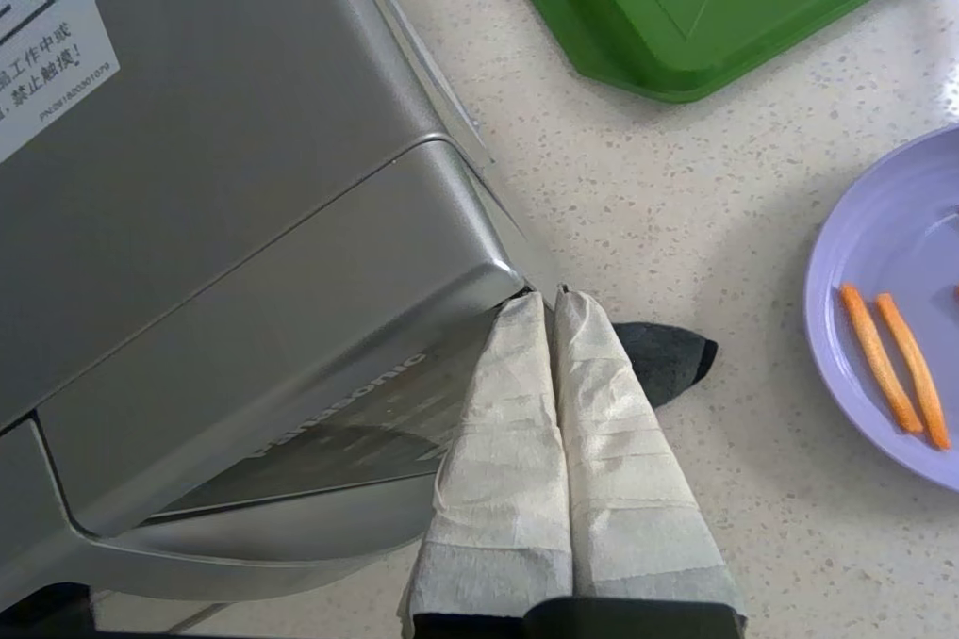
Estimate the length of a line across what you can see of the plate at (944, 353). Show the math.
Actual size ≈ 18.7 cm
Opposite edges: (944, 129), (944, 485)
Apparent size = 485 - 129 = 356 px
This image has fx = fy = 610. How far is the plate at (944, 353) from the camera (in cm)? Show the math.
Depth = focal length * actual size / apparent size = 610 * 18.7 / 356 = 32.0 cm
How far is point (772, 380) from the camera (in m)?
0.346
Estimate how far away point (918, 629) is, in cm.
30.8
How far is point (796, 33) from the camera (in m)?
0.363
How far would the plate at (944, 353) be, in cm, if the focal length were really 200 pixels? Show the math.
Depth = focal length * actual size / apparent size = 200 * 18.7 / 356 = 10.5 cm
